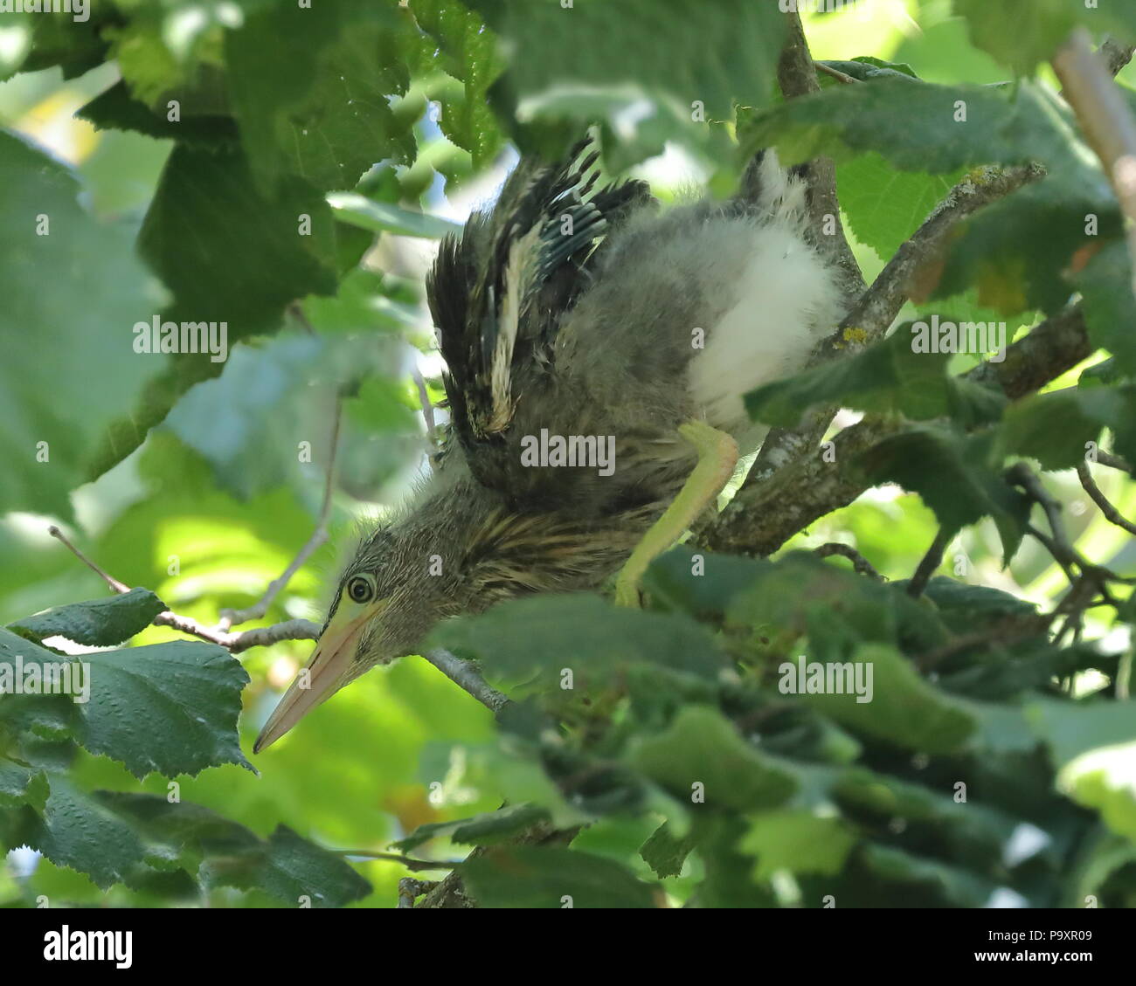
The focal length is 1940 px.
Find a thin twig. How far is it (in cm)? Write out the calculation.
Location: (294, 631)
Edges: (52, 536), (509, 699)
Apparent size = √((509 − 52)² + (699 − 536)²) = 485 px
Real size ≈ 16.7 cm
Depth = focal length × real size / apparent size = 1940 × 16.7 / 485 = 66.8 cm
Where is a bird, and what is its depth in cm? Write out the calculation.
Location: (580, 396)
Edges: (258, 750), (776, 159)
Apparent size = √((776 − 258)² + (750 − 159)²) = 786 px
Real size ≈ 27.5 cm
Depth = focal length × real size / apparent size = 1940 × 27.5 / 786 = 67.9 cm
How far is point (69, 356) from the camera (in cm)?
37.0
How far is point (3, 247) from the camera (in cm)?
37.9
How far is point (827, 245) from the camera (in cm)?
69.2
